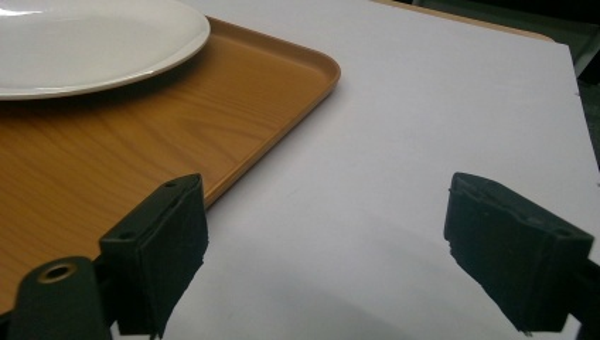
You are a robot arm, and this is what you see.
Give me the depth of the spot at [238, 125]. 20.2 cm
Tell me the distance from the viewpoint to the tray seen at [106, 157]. 17.1 cm
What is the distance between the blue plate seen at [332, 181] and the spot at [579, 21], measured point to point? blue plate not found
